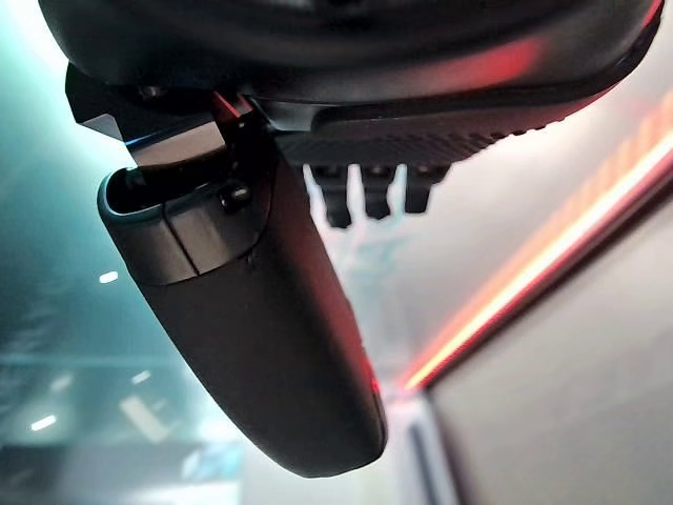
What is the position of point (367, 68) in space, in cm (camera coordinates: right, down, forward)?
(0.5, -3.0, 4.8)

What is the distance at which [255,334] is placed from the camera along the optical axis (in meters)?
0.070

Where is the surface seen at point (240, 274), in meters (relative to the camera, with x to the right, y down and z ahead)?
(-0.019, 0.002, 0.063)

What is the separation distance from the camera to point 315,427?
0.090 m

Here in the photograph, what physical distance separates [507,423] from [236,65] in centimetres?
106.3

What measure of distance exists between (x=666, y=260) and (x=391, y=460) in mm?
944

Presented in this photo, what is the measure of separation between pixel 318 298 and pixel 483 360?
102.0cm

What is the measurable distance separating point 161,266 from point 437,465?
112.4 centimetres

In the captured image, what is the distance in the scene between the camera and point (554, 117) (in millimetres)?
62

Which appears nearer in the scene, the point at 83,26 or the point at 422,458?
the point at 83,26

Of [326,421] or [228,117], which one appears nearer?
[228,117]

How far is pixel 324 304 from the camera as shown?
7.6cm

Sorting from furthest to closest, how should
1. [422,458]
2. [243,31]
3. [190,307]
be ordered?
[422,458]
[190,307]
[243,31]

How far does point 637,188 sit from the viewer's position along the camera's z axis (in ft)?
1.643

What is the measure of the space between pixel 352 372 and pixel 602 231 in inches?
26.85

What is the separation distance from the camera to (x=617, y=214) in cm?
53.7

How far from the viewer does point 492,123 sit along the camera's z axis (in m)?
0.062

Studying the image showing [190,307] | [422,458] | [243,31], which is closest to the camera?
[243,31]

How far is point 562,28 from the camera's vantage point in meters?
0.048

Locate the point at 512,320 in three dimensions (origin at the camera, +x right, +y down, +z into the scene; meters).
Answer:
(0.467, 0.150, 0.837)

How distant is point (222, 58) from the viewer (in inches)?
1.86

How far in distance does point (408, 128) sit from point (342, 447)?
9.0cm

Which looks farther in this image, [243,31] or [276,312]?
[276,312]
